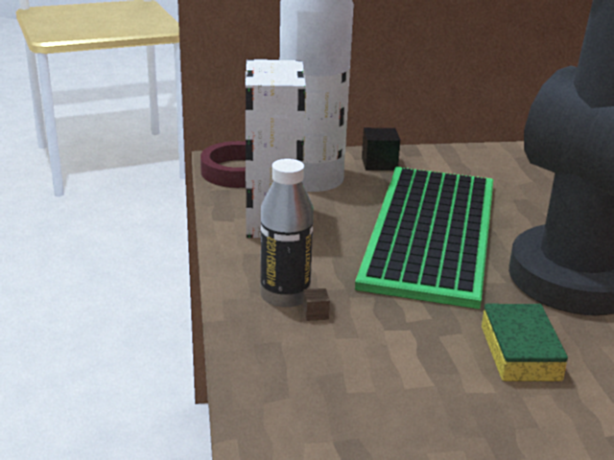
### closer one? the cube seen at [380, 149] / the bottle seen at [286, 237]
bottle

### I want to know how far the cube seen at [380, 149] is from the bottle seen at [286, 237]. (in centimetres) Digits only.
36.5

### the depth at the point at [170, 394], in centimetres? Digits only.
172.6

